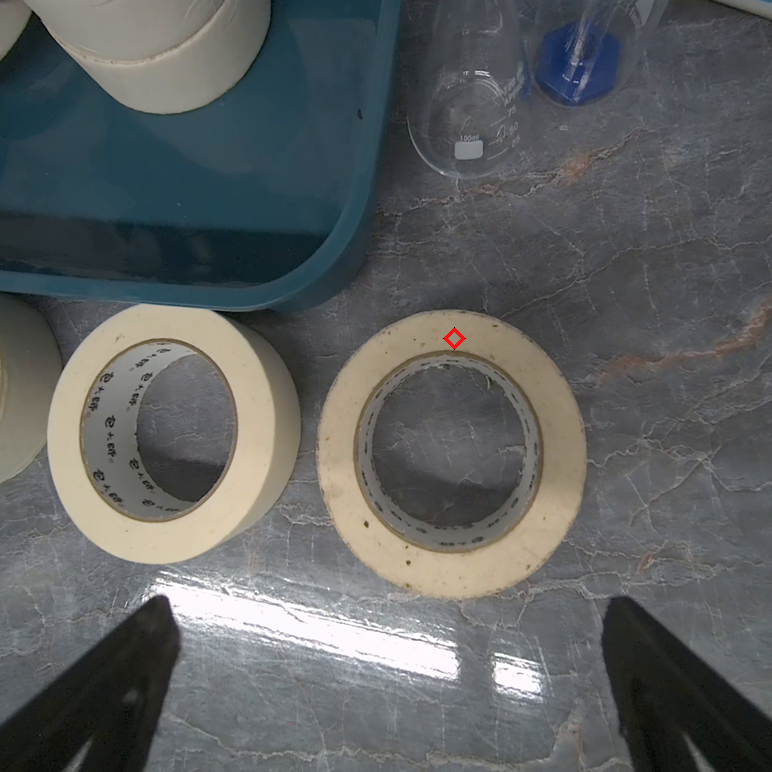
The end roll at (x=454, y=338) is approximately 11.4 centimetres in width.
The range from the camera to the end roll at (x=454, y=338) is 19.1 centimetres.
